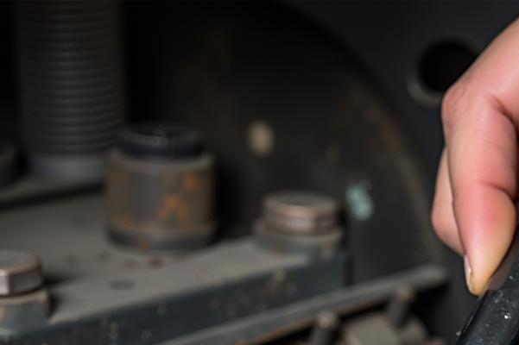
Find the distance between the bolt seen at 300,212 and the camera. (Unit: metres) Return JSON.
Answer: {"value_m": 0.783}
